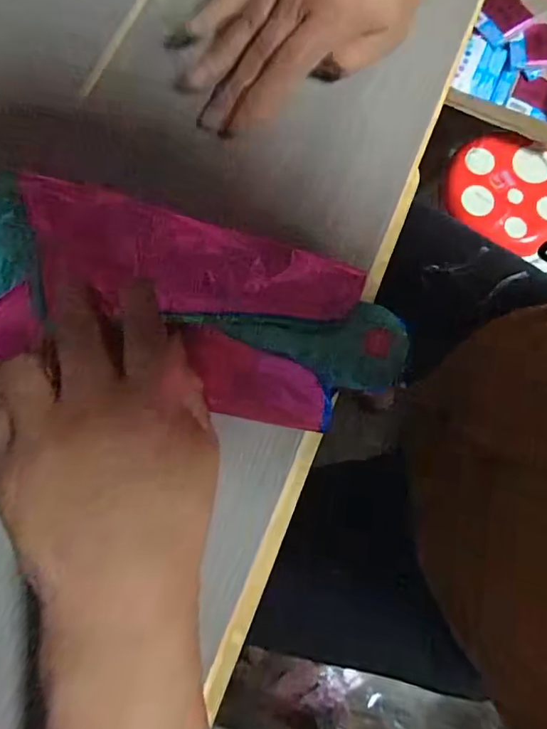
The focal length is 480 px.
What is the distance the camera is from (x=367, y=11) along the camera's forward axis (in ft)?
0.75

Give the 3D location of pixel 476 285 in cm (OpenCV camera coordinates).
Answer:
(22.4, -8.7, 50.2)

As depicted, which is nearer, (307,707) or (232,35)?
(232,35)

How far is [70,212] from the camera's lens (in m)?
0.27

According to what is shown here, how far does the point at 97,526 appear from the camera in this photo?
0.21 meters

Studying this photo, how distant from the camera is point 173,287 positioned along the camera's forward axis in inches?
10.35

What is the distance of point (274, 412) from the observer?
0.25m

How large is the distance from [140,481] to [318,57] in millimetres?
229

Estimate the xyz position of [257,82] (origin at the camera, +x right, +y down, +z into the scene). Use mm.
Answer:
(-10, -161, 253)

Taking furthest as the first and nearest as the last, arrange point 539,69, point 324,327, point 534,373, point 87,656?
point 539,69, point 534,373, point 324,327, point 87,656

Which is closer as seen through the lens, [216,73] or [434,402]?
[216,73]

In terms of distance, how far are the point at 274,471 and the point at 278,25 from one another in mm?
239

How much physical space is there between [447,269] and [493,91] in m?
0.59

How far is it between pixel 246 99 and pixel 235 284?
10.9cm

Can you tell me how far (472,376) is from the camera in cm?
46.2

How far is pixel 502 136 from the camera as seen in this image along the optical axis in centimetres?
77.9

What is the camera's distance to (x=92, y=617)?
199mm

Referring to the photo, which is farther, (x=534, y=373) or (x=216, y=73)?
(x=534, y=373)

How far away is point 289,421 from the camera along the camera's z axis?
251 mm

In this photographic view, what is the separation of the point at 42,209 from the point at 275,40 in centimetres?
16.0

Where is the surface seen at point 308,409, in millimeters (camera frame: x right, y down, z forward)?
(19, 20, 250)

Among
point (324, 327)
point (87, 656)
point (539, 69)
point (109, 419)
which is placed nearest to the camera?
point (87, 656)

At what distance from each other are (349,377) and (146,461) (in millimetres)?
101
